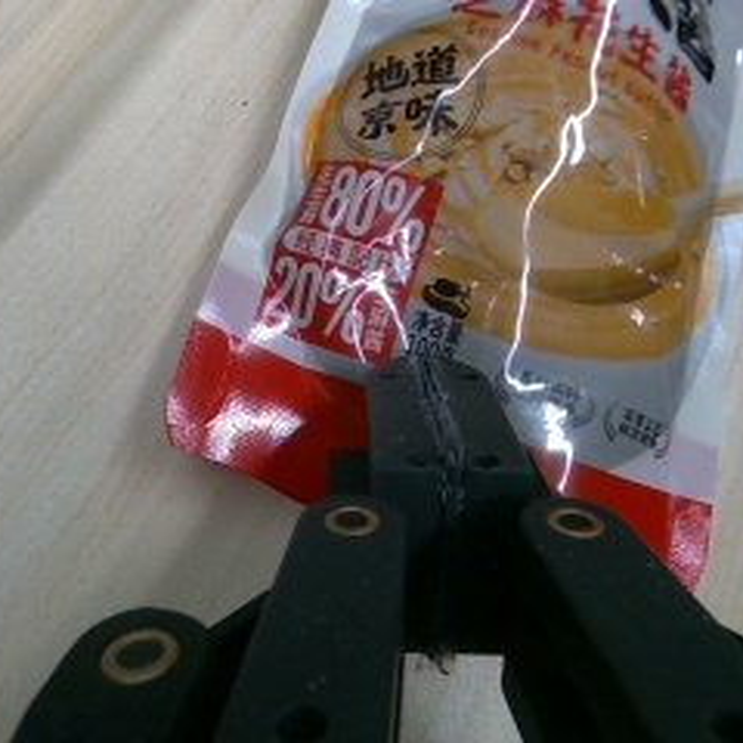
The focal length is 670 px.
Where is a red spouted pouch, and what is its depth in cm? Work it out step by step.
Position in the image: (490, 221)
Edges: (245, 208), (727, 289)
Size in pixels = sqrt((727 - 245)**2 + (289 - 208)**2) = 489 px
Actual size ~ 8.7 cm
Distance = focal length * actual size / size in pixels = 670 * 8.7 / 489 = 11.9 cm
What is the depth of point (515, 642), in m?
0.072
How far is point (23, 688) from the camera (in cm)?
9.4
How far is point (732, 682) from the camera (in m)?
0.049
